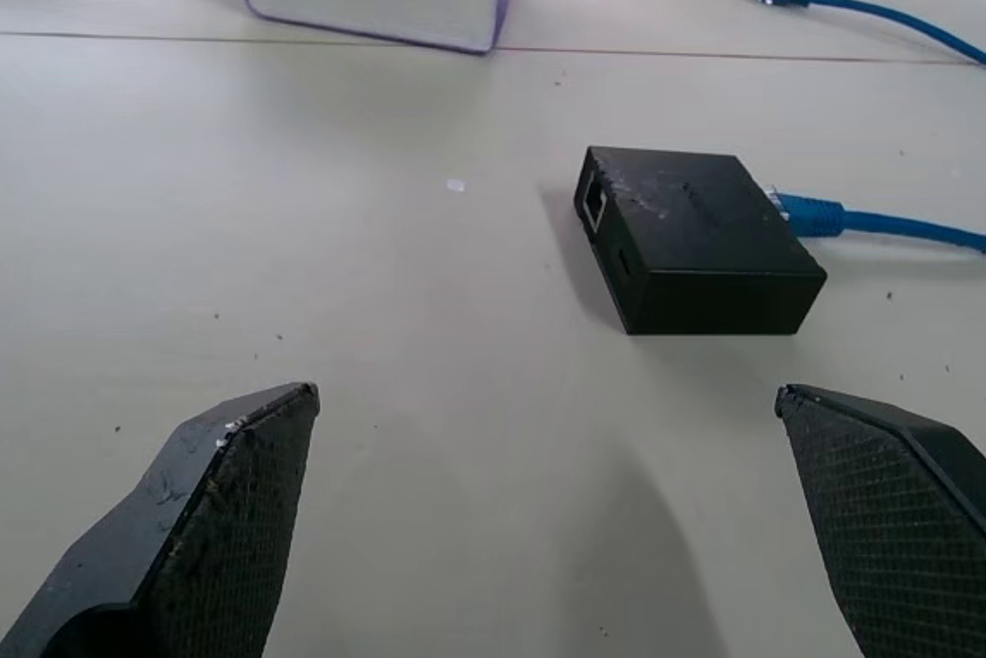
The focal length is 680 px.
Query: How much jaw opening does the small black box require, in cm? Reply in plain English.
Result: Close to 4.8 cm.
